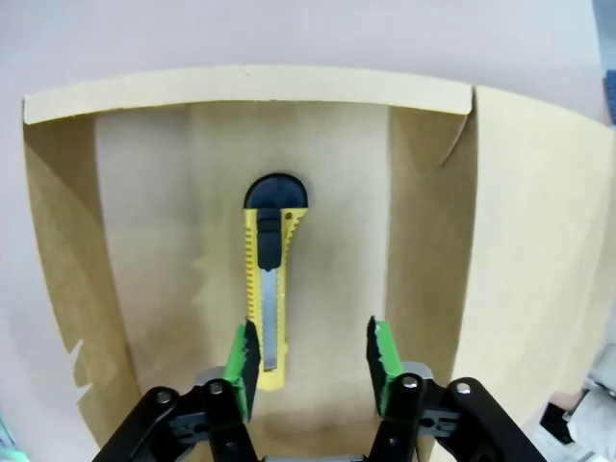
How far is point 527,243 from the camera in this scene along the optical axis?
0.514ft

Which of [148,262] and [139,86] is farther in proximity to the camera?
[148,262]

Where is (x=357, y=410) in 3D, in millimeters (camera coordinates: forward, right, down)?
(257, 40, 137)

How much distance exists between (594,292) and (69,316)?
13.55 inches

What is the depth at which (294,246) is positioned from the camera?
0.709 feet

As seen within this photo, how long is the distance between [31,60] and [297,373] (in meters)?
0.28

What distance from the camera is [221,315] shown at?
21.7 centimetres

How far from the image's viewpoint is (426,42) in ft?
0.67

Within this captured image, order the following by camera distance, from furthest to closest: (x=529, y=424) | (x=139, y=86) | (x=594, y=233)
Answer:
(x=529, y=424) > (x=594, y=233) > (x=139, y=86)

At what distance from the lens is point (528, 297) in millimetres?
169

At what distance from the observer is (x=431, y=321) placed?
0.18 m

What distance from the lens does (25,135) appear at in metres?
0.10

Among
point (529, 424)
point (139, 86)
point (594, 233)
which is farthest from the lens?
point (529, 424)

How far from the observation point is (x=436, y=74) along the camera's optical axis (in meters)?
0.21

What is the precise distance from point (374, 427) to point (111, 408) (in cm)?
19.6

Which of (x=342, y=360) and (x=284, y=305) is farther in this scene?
(x=342, y=360)

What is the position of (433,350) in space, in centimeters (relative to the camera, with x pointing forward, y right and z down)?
(18.2, 7.1, 6.3)

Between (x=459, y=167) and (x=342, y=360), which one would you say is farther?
(x=342, y=360)

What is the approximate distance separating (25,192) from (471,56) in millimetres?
319

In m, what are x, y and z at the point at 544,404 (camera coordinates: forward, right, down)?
(0.225, 0.200, 0.140)

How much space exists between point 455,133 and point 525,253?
2.87 inches

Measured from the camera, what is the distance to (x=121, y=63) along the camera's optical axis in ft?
0.55
